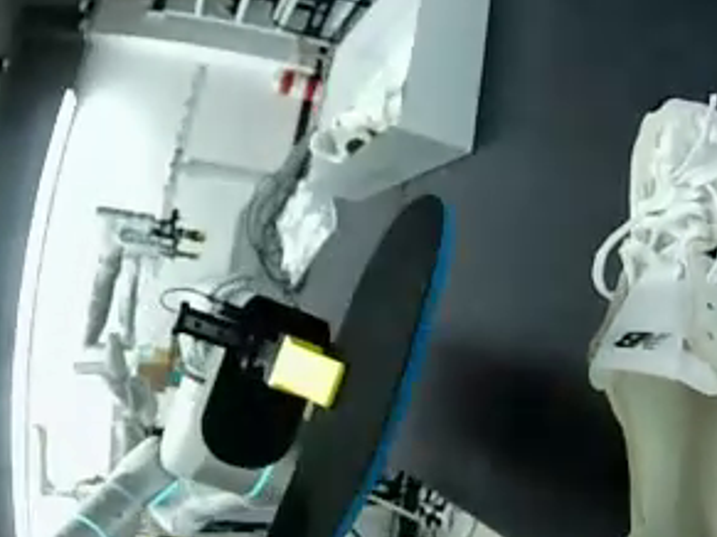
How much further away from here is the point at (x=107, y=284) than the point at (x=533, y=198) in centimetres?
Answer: 115.2cm
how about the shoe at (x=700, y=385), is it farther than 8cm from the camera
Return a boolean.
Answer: true
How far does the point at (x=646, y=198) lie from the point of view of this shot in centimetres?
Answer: 26.4cm
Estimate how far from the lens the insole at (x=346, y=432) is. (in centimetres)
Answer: 20.7cm
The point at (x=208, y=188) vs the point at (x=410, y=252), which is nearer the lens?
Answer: the point at (x=410, y=252)
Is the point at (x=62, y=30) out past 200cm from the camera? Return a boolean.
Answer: true
